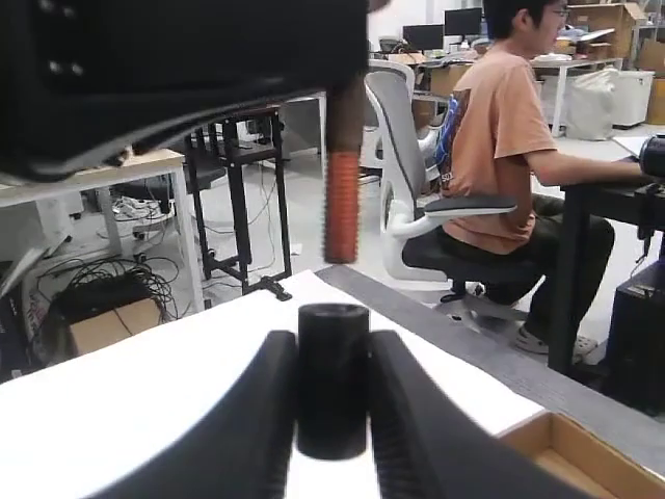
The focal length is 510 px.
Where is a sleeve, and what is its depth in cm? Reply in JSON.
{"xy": [523, 130], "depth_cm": 132.4}
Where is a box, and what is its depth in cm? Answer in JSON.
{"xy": [114, 326], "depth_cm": 188.5}
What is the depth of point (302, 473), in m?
0.490
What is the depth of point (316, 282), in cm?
85.4
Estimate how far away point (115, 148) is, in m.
0.109
